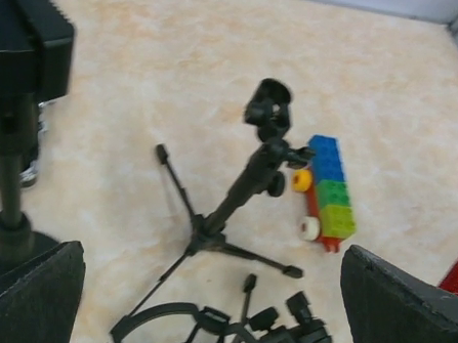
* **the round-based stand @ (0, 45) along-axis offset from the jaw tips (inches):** 1.3
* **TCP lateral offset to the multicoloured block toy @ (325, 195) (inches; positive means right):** 5.2
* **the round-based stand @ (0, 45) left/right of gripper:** left
